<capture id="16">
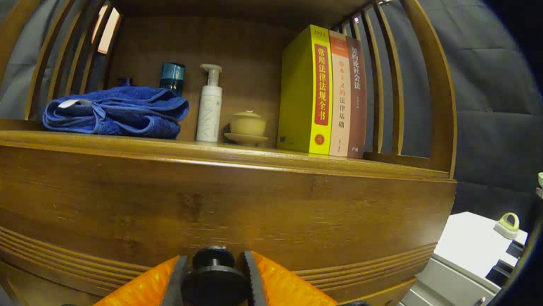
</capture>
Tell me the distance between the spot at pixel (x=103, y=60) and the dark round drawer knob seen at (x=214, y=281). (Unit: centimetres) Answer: 62.3
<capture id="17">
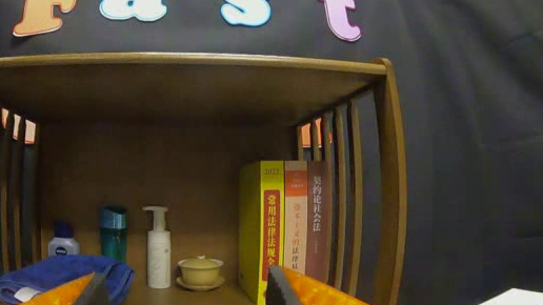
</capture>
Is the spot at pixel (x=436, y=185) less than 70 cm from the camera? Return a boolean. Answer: false
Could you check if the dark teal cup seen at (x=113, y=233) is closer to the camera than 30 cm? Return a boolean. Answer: false
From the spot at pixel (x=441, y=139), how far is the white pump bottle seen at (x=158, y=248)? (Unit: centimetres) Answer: 154.5
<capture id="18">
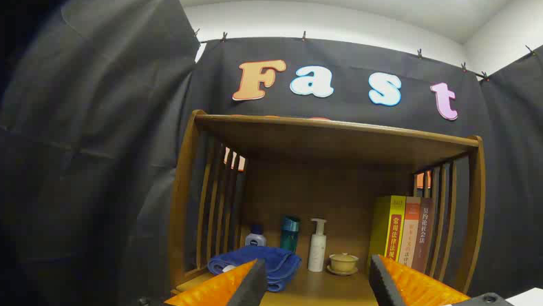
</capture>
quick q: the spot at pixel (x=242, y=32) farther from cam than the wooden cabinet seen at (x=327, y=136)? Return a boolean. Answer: true
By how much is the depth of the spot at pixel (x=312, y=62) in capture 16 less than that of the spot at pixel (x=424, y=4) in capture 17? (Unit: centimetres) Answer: 144.3
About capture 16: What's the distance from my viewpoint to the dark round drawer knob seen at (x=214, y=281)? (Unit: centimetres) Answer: 10.0
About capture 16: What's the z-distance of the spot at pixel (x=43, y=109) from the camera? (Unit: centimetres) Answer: 23.6
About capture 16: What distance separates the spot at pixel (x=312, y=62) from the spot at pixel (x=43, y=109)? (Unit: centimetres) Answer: 50.0
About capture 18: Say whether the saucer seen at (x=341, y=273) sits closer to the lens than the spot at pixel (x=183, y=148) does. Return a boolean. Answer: false
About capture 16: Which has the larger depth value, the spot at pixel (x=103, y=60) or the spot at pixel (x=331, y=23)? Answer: spot at pixel (x=331, y=23)
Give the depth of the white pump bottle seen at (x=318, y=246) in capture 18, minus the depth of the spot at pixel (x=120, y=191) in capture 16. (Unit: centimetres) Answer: 53.6
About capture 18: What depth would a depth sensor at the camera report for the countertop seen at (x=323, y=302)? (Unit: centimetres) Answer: 38.5
